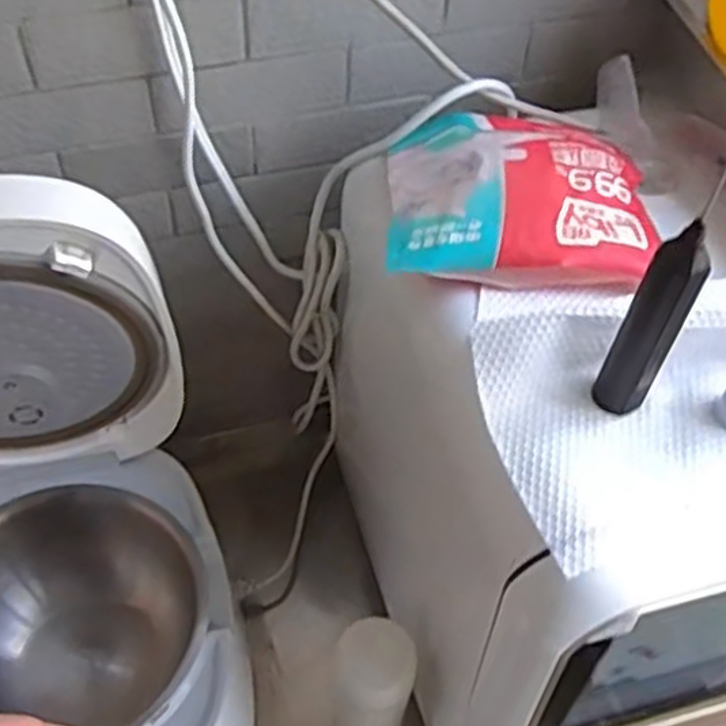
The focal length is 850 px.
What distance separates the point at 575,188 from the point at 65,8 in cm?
35.5

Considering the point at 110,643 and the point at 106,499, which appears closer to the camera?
the point at 106,499

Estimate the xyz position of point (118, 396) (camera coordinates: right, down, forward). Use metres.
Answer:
(-0.197, 0.028, 0.678)

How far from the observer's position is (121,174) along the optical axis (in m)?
0.676

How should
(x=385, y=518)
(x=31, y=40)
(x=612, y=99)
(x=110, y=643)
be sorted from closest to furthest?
(x=31, y=40)
(x=612, y=99)
(x=110, y=643)
(x=385, y=518)

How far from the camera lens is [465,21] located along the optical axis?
0.663 meters

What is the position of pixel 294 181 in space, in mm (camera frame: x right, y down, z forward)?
(-58, -151, 725)

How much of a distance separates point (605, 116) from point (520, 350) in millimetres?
245

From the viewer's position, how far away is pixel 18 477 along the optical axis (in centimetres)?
72.7

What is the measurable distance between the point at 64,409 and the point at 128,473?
0.104m

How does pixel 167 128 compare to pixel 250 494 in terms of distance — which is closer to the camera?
pixel 167 128

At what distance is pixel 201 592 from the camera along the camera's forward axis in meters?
0.663

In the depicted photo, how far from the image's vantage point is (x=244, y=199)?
71.7 centimetres

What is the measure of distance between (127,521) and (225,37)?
1.223 ft

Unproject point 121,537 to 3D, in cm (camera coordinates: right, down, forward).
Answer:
(-20.0, 14.5, 68.7)

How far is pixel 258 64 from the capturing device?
2.111 ft

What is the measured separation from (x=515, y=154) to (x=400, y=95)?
5.64 inches

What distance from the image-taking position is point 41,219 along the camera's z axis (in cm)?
52.9

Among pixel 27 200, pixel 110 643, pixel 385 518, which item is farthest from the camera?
pixel 385 518

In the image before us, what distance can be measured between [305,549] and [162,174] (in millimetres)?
433

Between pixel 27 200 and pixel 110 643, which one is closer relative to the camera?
pixel 27 200

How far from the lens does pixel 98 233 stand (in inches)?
21.63

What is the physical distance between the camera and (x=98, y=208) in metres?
0.558
